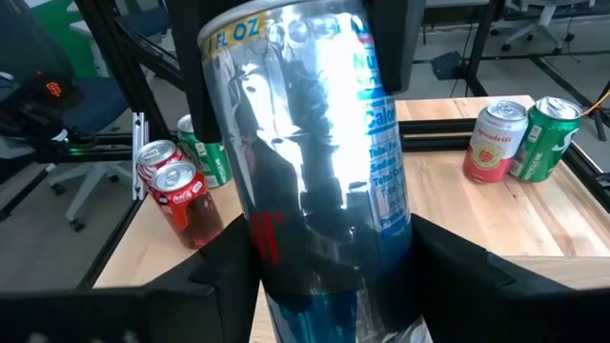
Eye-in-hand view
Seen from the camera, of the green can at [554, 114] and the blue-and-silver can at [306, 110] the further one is the green can.
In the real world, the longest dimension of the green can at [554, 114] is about 0.13 metres.
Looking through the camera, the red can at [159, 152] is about 0.43 metres away.
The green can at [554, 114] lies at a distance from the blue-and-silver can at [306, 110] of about 0.50 metres.
